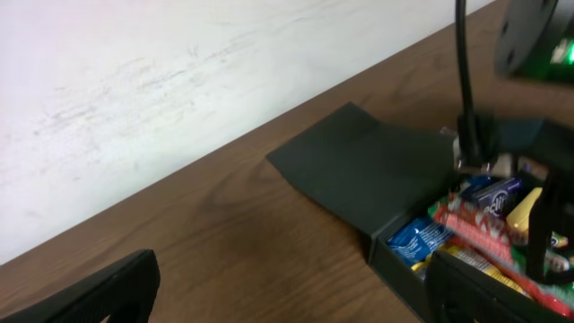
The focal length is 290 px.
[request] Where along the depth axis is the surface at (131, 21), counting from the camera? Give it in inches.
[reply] 14.4 in
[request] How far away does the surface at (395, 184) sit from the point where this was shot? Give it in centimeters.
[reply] 37.6 cm
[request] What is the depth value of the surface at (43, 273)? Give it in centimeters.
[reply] 43.0 cm
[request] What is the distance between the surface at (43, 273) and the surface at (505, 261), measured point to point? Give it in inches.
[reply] 24.2 in
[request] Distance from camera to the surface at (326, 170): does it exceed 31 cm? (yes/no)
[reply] yes
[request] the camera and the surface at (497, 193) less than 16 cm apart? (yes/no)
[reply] no
